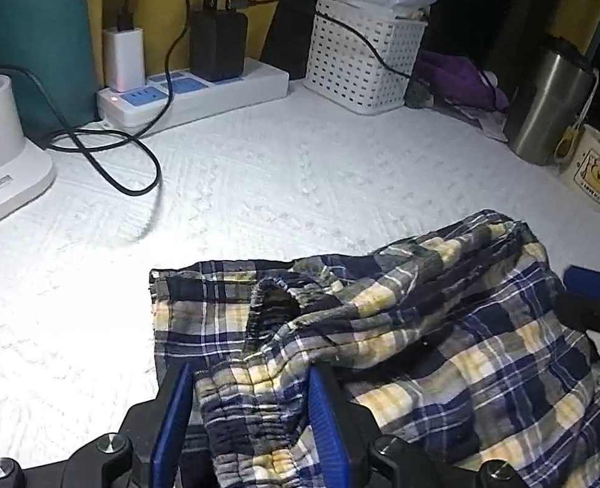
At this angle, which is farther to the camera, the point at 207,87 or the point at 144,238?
the point at 207,87

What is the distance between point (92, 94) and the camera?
10.68 inches

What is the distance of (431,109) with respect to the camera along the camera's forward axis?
17.59 inches

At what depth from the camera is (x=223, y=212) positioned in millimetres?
237

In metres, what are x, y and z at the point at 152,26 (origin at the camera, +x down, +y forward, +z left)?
(-0.201, 0.282, 0.124)

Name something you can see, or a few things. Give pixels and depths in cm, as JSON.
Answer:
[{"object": "white basket", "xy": [367, 53], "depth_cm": 34.1}, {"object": "steel tumbler", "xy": [548, 110], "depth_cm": 36.7}, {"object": "gathered elastic waistband", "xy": [259, 442], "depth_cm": 10.7}]

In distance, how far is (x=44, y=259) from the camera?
0.18m

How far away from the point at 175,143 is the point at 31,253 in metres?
0.15

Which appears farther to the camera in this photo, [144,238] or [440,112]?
[440,112]

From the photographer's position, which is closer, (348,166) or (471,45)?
(348,166)

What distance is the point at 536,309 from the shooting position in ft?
0.53

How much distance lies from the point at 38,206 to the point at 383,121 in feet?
1.10

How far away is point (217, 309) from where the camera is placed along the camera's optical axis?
0.549 ft

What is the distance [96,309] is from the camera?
165 mm

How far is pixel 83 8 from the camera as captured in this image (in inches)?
7.79

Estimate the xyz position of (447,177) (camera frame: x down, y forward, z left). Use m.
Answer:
(-0.064, 0.333, -0.140)

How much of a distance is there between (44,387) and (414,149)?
359mm

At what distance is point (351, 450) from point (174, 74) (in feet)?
1.15
